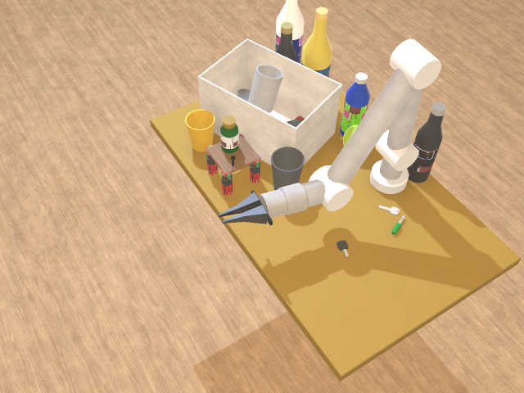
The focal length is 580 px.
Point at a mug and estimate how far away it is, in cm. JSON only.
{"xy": [265, 87], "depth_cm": 142.2}
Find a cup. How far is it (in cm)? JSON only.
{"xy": [200, 123], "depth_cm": 151.3}
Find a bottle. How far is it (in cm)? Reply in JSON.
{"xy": [229, 135], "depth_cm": 136.0}
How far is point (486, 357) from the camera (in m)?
2.041
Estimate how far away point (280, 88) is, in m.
1.588
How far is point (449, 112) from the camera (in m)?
2.828
